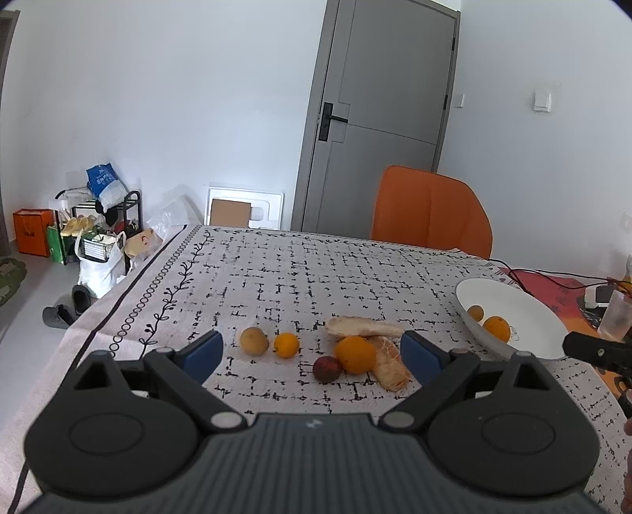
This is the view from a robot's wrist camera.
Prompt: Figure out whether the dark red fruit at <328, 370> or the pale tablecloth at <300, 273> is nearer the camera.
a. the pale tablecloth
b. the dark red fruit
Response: b

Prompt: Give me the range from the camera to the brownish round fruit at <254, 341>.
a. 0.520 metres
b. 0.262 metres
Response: b

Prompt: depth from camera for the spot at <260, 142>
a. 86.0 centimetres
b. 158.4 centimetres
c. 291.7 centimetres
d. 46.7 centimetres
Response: b

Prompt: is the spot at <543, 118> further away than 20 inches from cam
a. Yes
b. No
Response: a

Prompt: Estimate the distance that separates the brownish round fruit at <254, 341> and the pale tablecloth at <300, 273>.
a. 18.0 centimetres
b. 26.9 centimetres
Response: a

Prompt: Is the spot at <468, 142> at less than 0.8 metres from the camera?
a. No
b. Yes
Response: a

